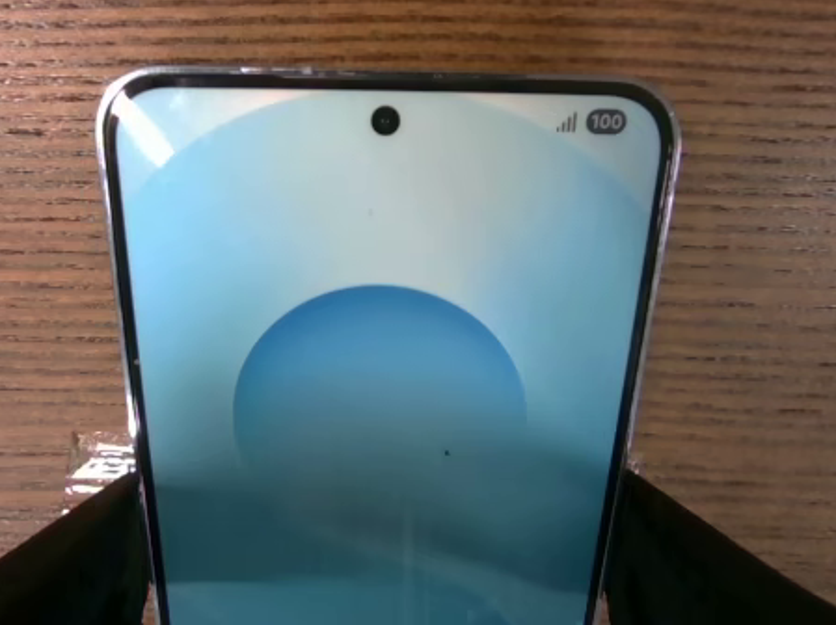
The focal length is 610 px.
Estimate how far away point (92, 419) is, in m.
0.093
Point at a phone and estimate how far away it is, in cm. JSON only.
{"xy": [388, 231], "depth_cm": 7.4}
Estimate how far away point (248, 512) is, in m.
0.086
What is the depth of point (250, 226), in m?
0.074
